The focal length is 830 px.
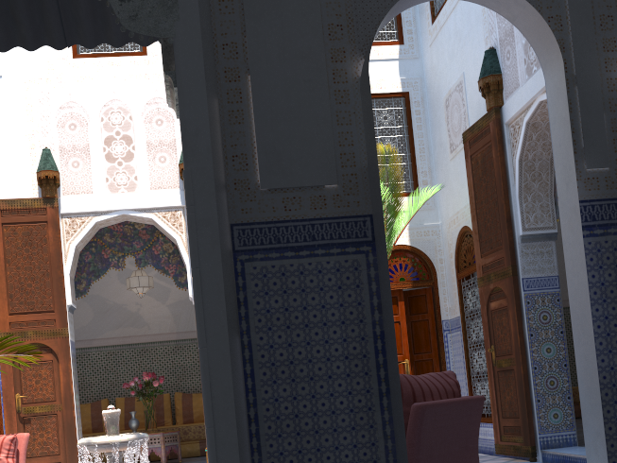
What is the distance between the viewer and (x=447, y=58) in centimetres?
730

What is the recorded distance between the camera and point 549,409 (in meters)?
5.65

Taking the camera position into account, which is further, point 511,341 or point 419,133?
point 419,133

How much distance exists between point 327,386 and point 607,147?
1.28 meters

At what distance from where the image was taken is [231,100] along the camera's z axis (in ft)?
9.21

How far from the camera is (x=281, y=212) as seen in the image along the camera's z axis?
275 cm

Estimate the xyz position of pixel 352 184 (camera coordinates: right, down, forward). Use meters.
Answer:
(0.15, -0.15, 2.80)

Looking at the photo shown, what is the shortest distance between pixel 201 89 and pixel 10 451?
14.1ft

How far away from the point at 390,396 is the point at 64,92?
5663 millimetres

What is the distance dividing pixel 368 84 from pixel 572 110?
0.75 meters

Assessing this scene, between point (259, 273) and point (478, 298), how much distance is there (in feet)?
14.5

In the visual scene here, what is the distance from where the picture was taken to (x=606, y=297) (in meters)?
2.83

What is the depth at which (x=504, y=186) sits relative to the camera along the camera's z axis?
5.94m

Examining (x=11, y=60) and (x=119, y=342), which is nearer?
(x=11, y=60)

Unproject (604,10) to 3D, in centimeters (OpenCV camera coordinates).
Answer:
(103, -76, 305)

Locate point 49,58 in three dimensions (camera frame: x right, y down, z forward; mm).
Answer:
(-2267, -1493, 7542)

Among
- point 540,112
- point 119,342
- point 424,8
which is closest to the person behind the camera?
point 540,112

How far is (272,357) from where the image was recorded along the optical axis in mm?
2646

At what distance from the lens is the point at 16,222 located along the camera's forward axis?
711cm

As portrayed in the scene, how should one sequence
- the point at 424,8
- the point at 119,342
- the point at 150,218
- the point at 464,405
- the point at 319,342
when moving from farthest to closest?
the point at 119,342
the point at 424,8
the point at 150,218
the point at 464,405
the point at 319,342

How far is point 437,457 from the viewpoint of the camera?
11.0 ft

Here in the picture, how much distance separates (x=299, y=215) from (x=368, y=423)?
2.35 ft

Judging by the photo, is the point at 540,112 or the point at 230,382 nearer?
the point at 230,382
